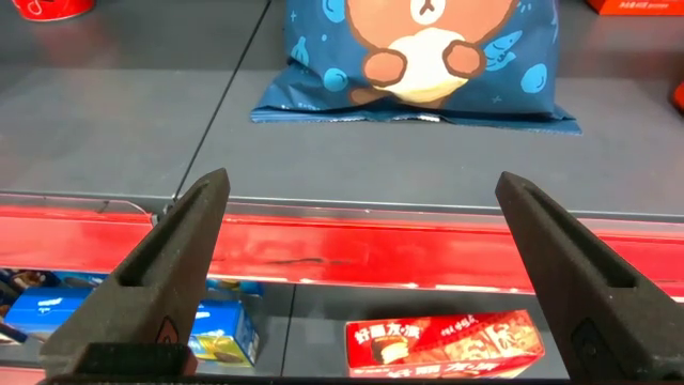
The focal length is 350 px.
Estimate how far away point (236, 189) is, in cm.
19.7
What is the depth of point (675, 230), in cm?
17.3
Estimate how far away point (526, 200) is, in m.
0.10
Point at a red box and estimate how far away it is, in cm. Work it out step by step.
Location: (444, 342)
Endpoints: (348, 355), (542, 341)
Apparent span = √((542 - 348)² + (355 - 341)²) = 195 px
Physical span ≈ 24.1 cm
Depth = focal length · physical span / apparent span = 350 · 24.1 / 195 = 43.3 cm
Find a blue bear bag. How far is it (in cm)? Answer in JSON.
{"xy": [422, 54], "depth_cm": 19.2}
